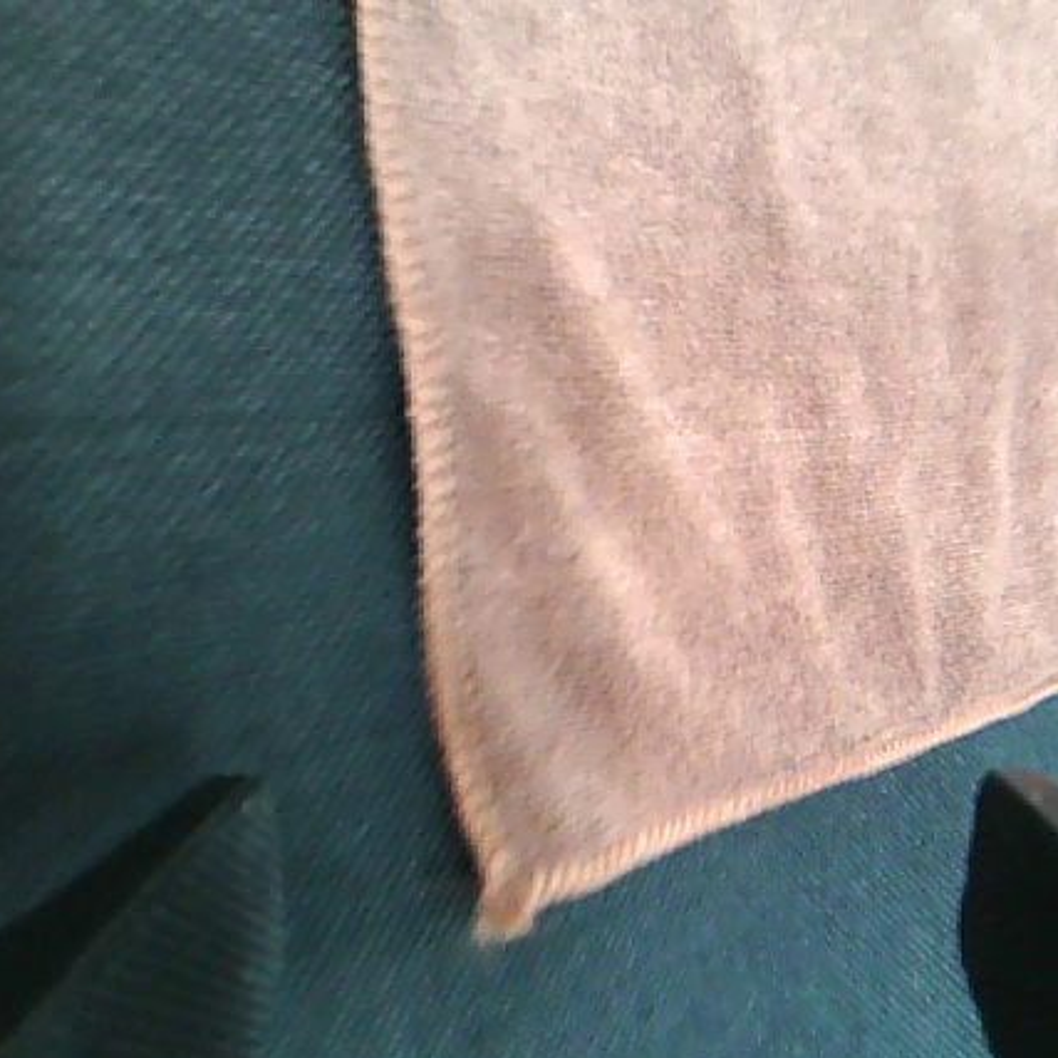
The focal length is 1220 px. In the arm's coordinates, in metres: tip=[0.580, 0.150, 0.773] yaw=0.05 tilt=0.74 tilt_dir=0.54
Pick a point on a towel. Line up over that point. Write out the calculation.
Towel: at (848, 400)
Spot straight below the gripper: (376, 770)
Offset right in the picture: about 0.101 m
Offset up in the picture: about 0.055 m
Picture right, in the arm's axes = (cos(yaw), sin(yaw)) = (cos(0.05), sin(0.05)) = (0.999, 0.050)
Picture up, in the arm's axes = (-sin(yaw), cos(yaw)) = (-0.050, 0.999)
Move = offset right * picture right + offset up * picture up = 0.101 * (0.999, 0.050) + 0.055 * (-0.050, 0.999) = (0.098, 0.060) m
Goal = tip + move = (0.580, 0.150) + (0.098, 0.060) = (0.678, 0.210) m
Length of the move = sqrt(0.098^2 + 0.060^2) = 0.115 m
Lined up before moving (within 0.02 m)? 0.115 >= 0.02, so no
